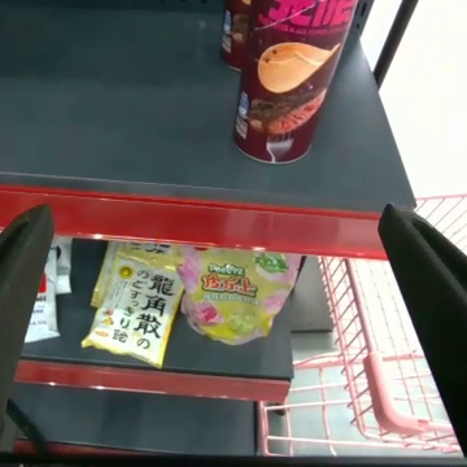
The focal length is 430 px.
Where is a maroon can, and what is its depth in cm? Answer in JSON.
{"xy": [296, 36], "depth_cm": 26.1}
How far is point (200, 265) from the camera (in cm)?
60.4
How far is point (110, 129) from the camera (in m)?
0.37
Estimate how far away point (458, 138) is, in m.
1.82
